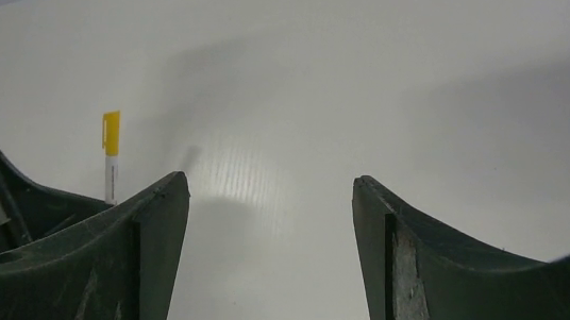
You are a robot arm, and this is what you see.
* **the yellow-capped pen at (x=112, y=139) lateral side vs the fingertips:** left
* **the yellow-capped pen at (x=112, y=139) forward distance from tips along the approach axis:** 192 mm
